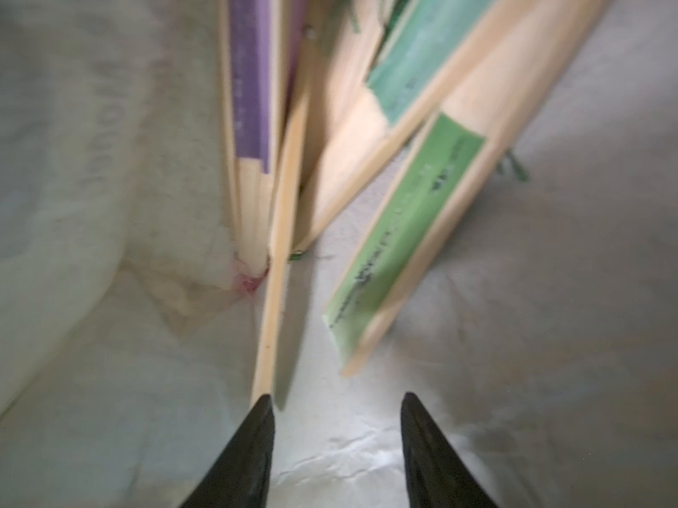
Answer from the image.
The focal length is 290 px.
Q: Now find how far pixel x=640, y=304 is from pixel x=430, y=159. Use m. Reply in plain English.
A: I get 0.062m.
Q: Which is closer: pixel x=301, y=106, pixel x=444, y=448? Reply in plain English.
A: Pixel x=444, y=448 is closer to the camera.
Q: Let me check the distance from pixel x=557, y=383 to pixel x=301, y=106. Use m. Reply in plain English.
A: Close to 0.114m.
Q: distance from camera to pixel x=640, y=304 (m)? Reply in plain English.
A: Maybe 0.066m.
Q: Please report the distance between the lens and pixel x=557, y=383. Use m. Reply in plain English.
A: About 0.076m.
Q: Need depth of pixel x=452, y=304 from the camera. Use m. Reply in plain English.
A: That's 0.101m.
